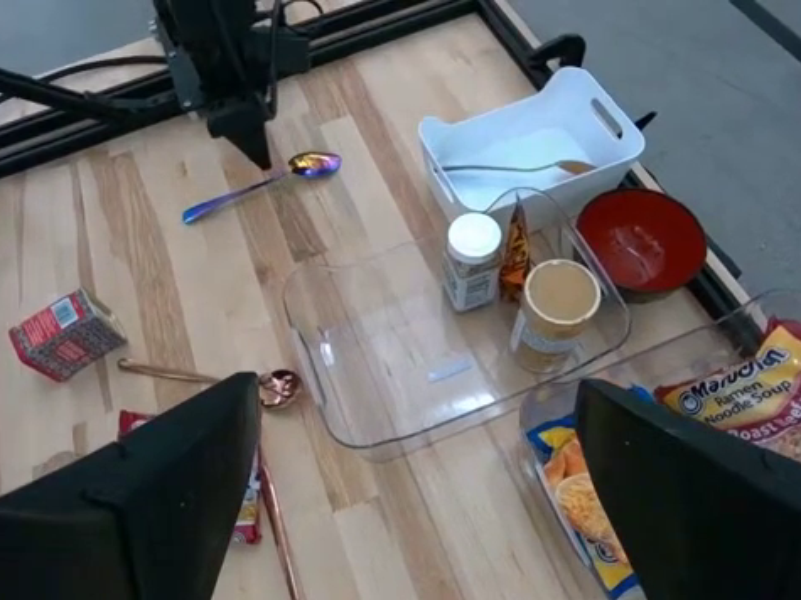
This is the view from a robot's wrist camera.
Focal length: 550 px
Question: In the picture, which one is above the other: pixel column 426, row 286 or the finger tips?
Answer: Pixel column 426, row 286 appears above the finger tips in the picture.

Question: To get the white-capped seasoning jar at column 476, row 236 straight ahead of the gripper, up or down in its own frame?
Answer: Go down.

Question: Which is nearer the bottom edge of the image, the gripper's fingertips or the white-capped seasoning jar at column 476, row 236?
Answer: The gripper's fingertips are closer to the bottom edge than the white-capped seasoning jar at column 476, row 236.

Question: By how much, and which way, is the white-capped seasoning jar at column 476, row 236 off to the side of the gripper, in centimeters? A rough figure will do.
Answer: Looks like 8 centimeters right.

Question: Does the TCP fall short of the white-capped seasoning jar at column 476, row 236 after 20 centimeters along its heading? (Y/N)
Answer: Y

